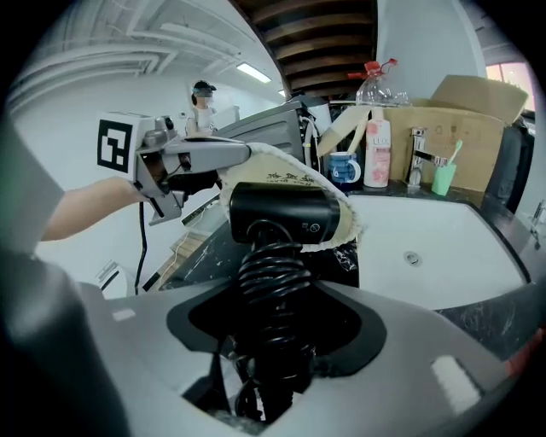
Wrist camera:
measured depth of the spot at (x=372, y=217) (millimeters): 226
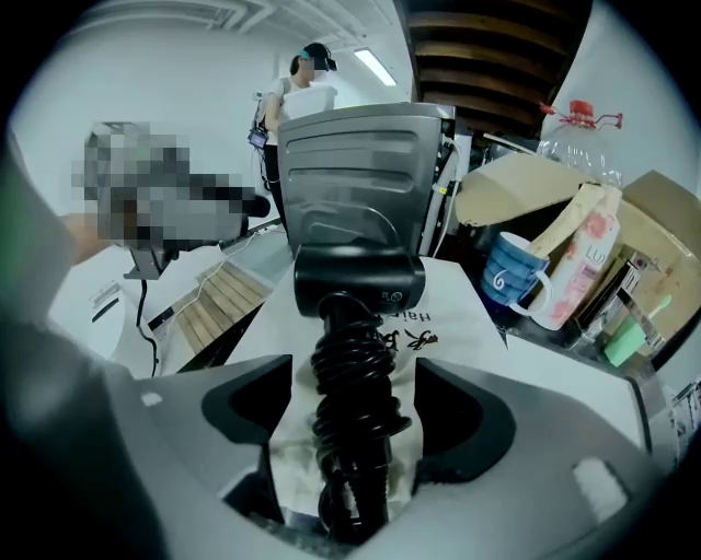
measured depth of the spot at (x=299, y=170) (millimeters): 456
